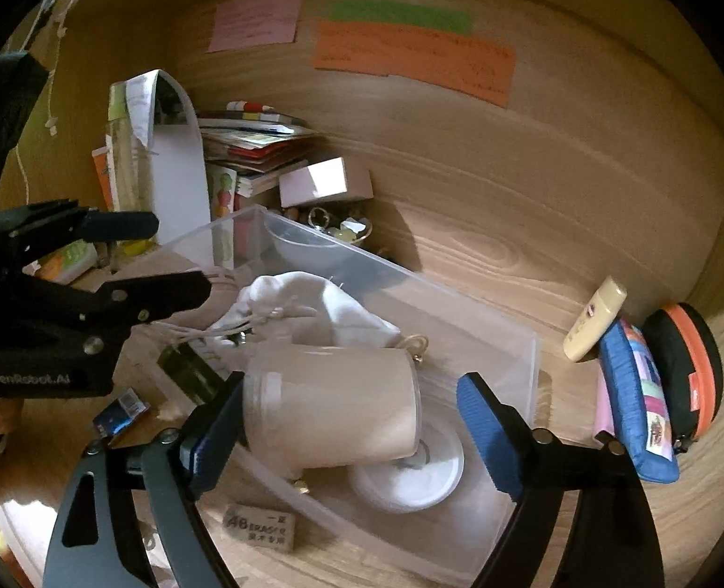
Input: Check the photo: how much farther is the spot at pixel (317, 259) than the bin at pixel (522, 360) in meters?
Output: 0.07 m
Input: dist the spot at pixel (455, 304) to the jar at pixel (339, 407) in meters?
Output: 0.12 m
Input: Camera-to-eraser at pixel (260, 525) range in meters?
Output: 0.11 m
